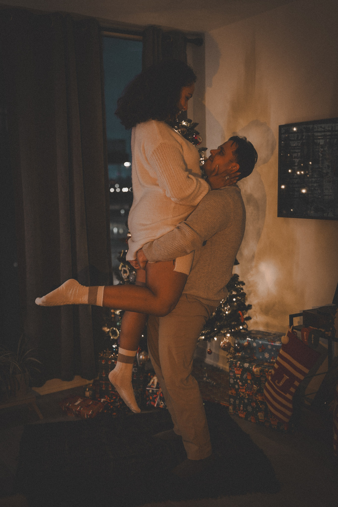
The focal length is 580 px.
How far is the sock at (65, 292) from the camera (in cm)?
282.0
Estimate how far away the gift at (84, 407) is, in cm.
356.2
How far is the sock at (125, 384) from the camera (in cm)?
300.0
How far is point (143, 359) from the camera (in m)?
3.486
